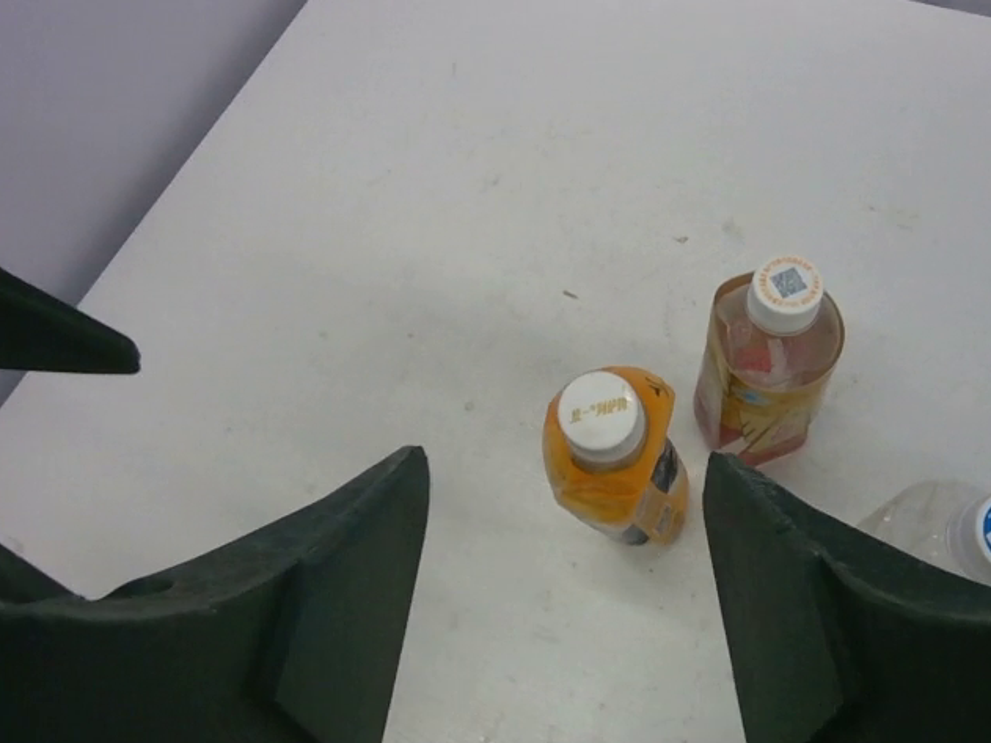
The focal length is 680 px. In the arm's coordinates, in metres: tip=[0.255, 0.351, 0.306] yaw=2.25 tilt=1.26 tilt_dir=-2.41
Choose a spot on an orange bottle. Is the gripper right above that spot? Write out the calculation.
Orange bottle: pixel (618, 475)
Spot straight below the gripper: (650, 582)
Error right in the picture ≈ 0.001 m
Error up in the picture ≈ 0.021 m
Picture right, in the arm's axes = (cos(yaw), sin(yaw)) = (cos(2.25), sin(2.25)) = (-0.628, 0.778)
Picture up, in the arm's axes = (-sin(yaw), cos(yaw)) = (-0.778, -0.628)
Move = error right × picture right + error up × picture up = 0.001 × (-0.628, 0.778) + 0.021 × (-0.778, -0.628) = (-0.017, -0.012) m
New position = tip + move = (0.255, 0.351) + (-0.017, -0.012) = (0.238, 0.339) m
Distance to move = √((-0.017)² + (-0.012)²) = 0.021 m
Lined up (within 0.02 m)? 0.021 ≥ 0.02, so no
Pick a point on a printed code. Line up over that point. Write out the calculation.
Printed code: pixel (789, 283)
Spot straight below the gripper: (650, 582)
Error right in the picture ≈ 0.073 m
Error up in the picture ≈ 0.102 m
Picture right, in the arm's axes = (cos(yaw), sin(yaw)) = (cos(2.25), sin(2.25)) = (-0.628, 0.778)
Picture up, in the arm's axes = (-sin(yaw), cos(yaw)) = (-0.778, -0.628)
Move = error right × picture right + error up × picture up = 0.073 × (-0.628, 0.778) + 0.102 × (-0.778, -0.628) = (-0.125, -0.007) m
New position = tip + move = (0.255, 0.351) + (-0.125, -0.007) = (0.130, 0.344) m
Distance to move = √((-0.125)² + (-0.007)²) = 0.125 m
Already lined up (within 0.02 m)? 0.125 ≥ 0.02, so no
